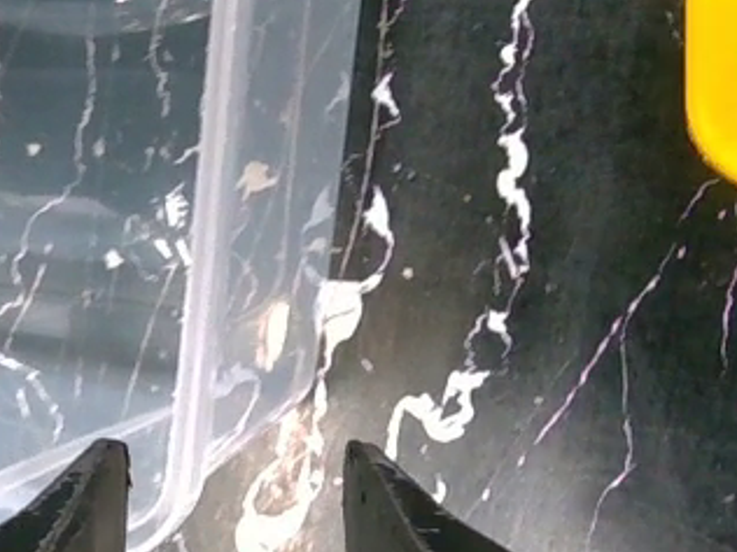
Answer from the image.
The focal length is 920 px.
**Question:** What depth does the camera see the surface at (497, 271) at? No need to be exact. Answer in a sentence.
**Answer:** Its depth is about 26 centimeters.

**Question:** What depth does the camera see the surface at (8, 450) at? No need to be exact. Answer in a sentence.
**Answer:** Its depth is about 31 centimeters.

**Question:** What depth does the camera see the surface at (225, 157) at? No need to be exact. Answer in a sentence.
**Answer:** Its depth is about 17 centimeters.

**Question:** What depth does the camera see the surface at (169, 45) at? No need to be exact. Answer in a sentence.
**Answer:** Its depth is about 29 centimeters.

